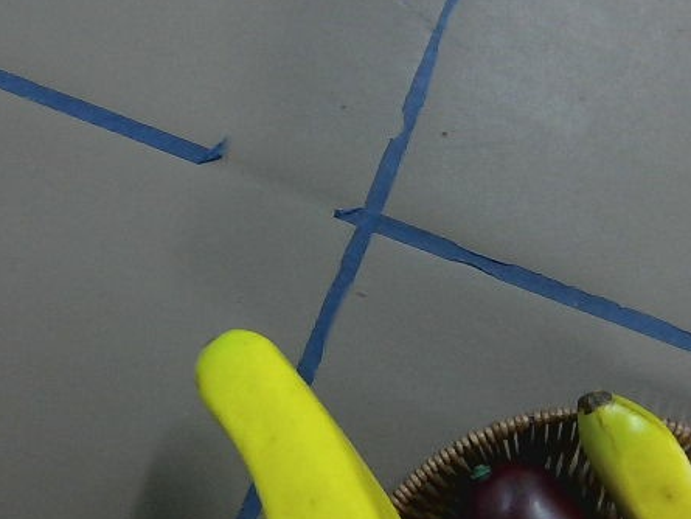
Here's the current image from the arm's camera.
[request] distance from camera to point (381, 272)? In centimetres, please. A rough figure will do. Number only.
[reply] 37
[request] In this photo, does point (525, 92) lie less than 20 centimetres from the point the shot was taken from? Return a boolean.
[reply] false
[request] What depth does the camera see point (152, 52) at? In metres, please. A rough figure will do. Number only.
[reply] 0.39
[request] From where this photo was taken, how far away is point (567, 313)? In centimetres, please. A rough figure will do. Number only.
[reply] 37
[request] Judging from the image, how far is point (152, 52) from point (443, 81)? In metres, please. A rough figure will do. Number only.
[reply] 0.16
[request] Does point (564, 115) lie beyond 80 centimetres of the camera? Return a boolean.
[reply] false
